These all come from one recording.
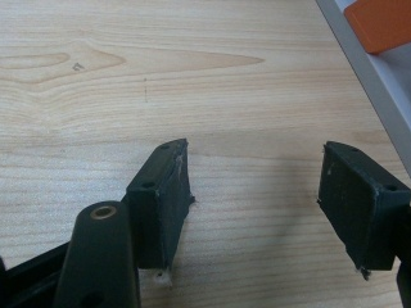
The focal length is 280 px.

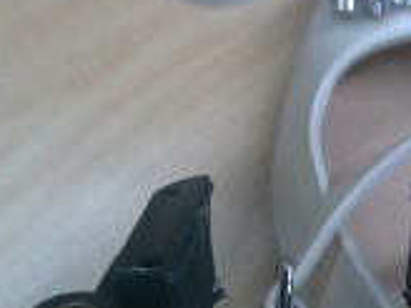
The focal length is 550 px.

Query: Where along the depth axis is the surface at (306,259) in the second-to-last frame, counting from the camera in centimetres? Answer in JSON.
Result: {"value_cm": 9.9}
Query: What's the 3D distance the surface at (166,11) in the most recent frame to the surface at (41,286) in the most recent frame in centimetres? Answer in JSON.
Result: {"value_cm": 10.3}
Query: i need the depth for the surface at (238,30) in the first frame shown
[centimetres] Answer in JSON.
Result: {"value_cm": 16.2}
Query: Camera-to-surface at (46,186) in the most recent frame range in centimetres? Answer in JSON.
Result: {"value_cm": 17.6}
